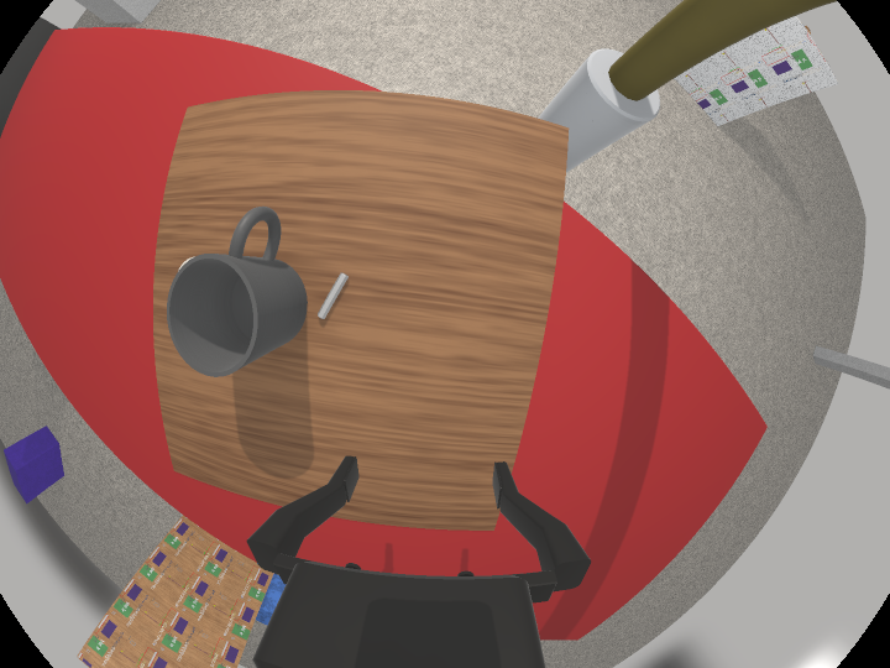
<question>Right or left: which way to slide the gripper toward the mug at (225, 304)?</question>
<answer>Left, that's it.</answer>
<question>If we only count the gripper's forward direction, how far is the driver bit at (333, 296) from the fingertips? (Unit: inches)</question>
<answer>Roughly 4.2 inches ahead of the tips.</answer>
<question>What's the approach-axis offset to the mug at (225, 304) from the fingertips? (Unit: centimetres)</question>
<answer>Roughly 9.1 centimetres ahead of the tips.</answer>
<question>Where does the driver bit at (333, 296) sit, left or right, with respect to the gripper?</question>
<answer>Easy: left.</answer>
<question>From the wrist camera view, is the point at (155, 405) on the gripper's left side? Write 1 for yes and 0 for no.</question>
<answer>1</answer>
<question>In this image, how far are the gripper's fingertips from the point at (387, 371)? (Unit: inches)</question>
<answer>Close to 4.8 inches.</answer>
